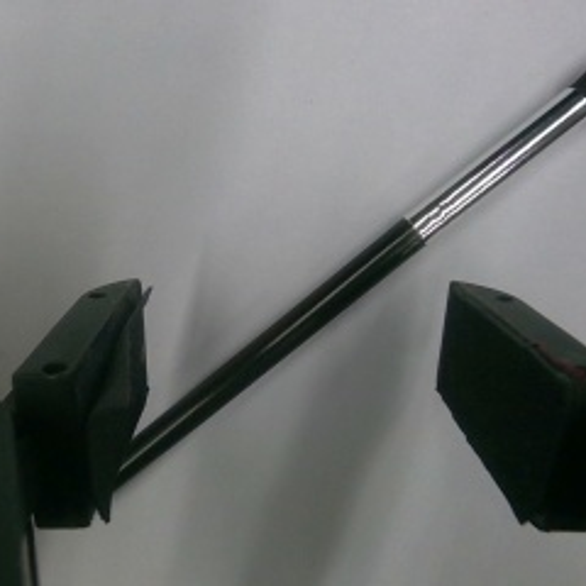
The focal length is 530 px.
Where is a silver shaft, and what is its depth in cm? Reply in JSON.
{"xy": [570, 108], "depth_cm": 10.6}
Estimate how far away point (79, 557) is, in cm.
13.2
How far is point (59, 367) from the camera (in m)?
0.07
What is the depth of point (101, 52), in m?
0.11
